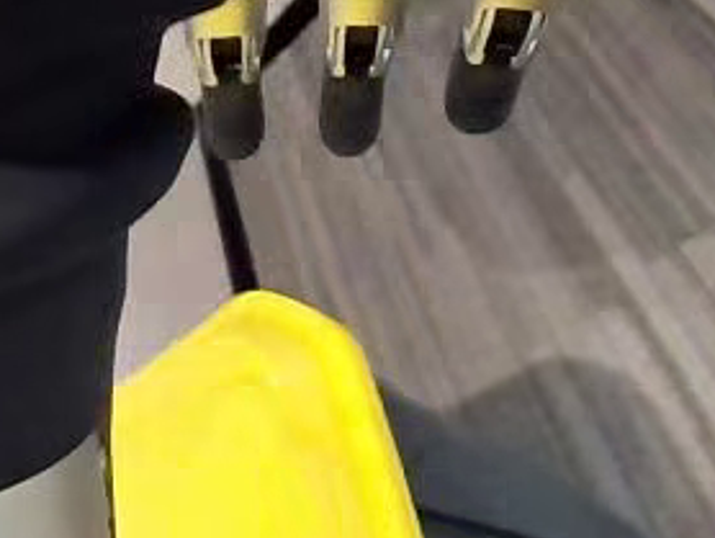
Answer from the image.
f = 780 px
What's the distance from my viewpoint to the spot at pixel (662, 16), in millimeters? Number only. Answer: 802
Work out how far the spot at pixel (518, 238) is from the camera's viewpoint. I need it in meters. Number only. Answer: 0.817
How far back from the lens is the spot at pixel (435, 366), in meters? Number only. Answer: 0.825
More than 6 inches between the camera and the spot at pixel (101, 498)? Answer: no
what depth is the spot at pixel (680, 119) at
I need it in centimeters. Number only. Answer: 75.0
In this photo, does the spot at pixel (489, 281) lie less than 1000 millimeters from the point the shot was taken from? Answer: yes
